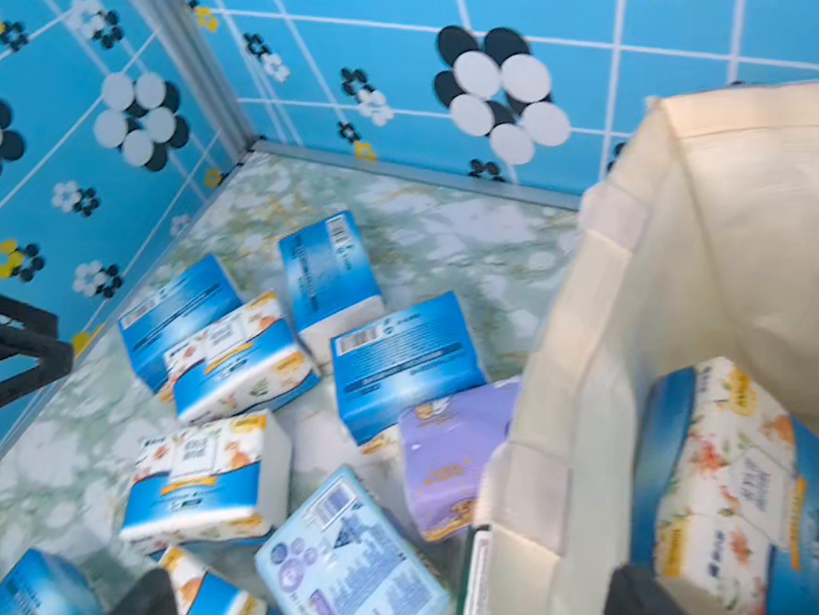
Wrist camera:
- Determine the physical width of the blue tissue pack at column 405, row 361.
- Close to 8.7 centimetres.
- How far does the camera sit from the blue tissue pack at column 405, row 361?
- About 55.5 centimetres from the camera.
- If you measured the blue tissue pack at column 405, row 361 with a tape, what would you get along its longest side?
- close to 12.9 centimetres
